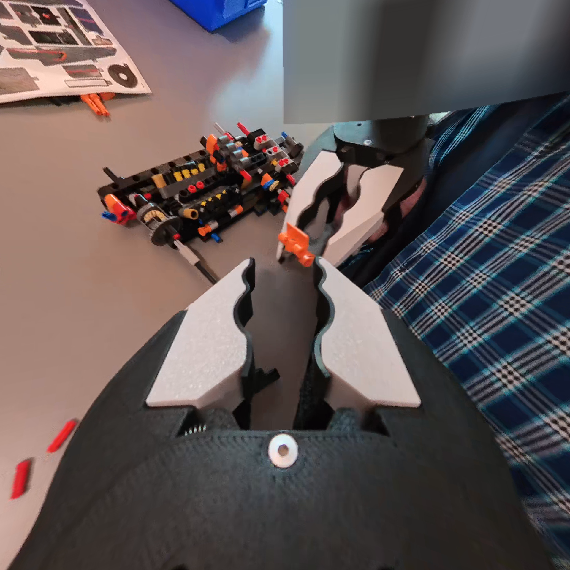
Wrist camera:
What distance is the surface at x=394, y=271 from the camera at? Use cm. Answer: Its depth is about 22.0 centimeters.
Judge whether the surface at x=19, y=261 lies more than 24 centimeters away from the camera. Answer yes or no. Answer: No
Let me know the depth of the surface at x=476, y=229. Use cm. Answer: Looks like 16.8 centimeters.
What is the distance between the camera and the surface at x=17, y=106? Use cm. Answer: Depth: 19.0 centimeters.
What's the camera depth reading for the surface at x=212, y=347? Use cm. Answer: The camera is 7.7 centimeters from the surface at x=212, y=347.
